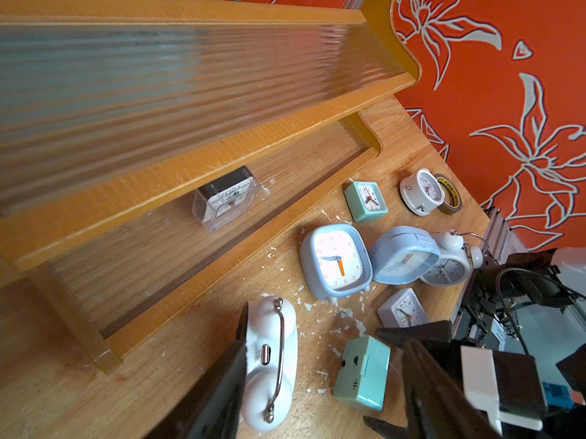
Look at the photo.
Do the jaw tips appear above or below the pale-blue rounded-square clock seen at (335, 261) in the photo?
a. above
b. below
b
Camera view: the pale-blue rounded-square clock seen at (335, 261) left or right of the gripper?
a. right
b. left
a
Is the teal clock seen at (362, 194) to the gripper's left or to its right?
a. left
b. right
b
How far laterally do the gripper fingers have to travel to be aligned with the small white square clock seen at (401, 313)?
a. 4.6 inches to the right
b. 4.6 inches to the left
a
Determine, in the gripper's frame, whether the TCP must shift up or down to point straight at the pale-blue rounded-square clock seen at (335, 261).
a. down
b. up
a
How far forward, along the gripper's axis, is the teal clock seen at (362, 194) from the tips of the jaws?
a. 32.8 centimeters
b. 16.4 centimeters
a
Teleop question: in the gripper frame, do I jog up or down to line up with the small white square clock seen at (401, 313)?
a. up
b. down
b
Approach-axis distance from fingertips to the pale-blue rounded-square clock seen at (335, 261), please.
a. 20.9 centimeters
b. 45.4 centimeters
a
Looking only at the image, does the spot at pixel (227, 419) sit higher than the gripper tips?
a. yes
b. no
b
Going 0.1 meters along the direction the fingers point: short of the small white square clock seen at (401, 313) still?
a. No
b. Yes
b
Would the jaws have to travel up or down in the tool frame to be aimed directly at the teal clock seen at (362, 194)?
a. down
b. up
a
